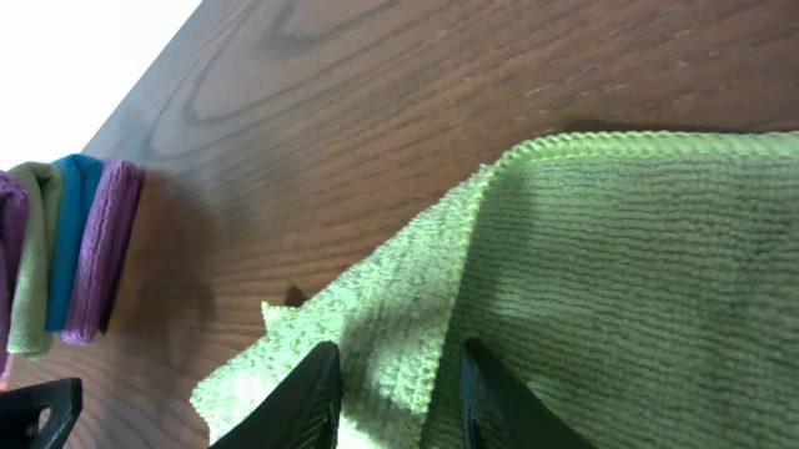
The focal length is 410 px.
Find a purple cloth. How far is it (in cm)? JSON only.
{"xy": [101, 257], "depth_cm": 30.8}
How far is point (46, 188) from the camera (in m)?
0.304
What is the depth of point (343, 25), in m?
0.170
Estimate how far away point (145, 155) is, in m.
0.343
